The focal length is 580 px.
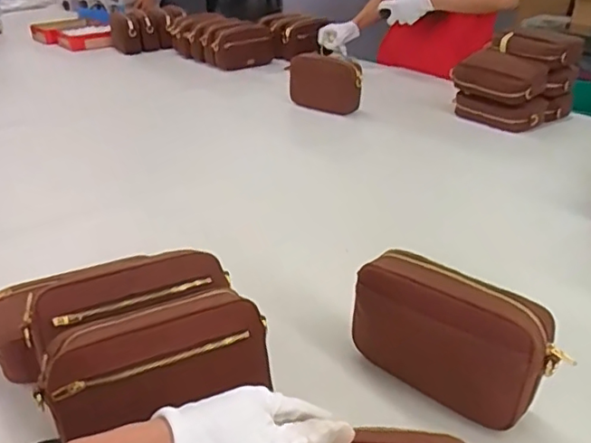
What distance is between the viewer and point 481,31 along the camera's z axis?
1600mm

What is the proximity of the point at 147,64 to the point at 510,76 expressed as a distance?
1185mm

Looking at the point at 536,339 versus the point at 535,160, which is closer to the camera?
the point at 536,339

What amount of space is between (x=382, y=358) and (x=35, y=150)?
3.251 feet

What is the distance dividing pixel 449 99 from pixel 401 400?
98.8 cm

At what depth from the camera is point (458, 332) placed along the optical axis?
549 millimetres

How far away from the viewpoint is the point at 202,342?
20.15 inches

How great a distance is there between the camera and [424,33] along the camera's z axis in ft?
5.237

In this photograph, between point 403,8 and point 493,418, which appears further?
point 403,8

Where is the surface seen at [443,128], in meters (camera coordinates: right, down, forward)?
(0.323, -0.203, 1.262)

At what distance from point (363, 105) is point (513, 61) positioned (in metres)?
0.348

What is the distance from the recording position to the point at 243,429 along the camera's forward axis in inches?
15.32

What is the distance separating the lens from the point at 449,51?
1.647 metres

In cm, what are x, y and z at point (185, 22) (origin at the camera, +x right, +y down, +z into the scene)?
(-34.5, -62.9, 181.6)

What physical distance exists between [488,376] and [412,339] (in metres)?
0.083

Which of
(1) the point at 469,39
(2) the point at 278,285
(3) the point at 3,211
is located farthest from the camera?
(1) the point at 469,39

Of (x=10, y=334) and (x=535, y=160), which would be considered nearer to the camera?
(x=10, y=334)

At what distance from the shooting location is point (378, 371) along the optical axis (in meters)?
0.624

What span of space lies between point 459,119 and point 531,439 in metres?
0.881

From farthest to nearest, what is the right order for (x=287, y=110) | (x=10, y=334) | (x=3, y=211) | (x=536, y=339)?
(x=287, y=110) → (x=3, y=211) → (x=10, y=334) → (x=536, y=339)

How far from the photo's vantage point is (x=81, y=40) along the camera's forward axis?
203.8 cm

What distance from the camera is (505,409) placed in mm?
530

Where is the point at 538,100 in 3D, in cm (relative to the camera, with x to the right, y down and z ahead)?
(50.7, -25.1, 120.1)
